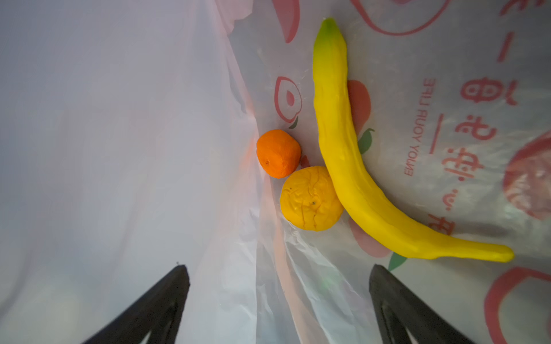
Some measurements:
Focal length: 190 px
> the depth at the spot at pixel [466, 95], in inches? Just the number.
4.3
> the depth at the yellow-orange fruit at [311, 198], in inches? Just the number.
7.5
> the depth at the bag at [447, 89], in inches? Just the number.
4.5
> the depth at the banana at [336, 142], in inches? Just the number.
6.2
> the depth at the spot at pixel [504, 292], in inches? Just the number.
5.2
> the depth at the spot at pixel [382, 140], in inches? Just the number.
6.2
